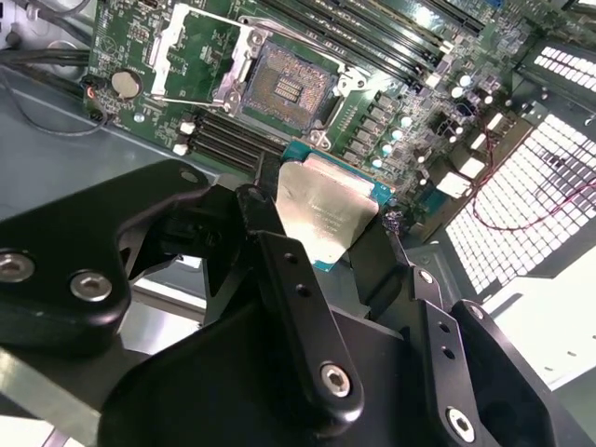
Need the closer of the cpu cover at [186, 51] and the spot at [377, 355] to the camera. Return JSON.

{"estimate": "spot at [377, 355]"}

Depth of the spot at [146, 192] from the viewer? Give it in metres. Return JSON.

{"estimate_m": 0.089}

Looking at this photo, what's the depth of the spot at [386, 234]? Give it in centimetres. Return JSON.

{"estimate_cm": 13.3}

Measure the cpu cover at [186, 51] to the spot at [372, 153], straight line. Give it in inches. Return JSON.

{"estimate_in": 6.5}

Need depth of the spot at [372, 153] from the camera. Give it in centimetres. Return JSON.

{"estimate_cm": 31.0}

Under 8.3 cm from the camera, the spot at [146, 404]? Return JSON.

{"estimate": true}

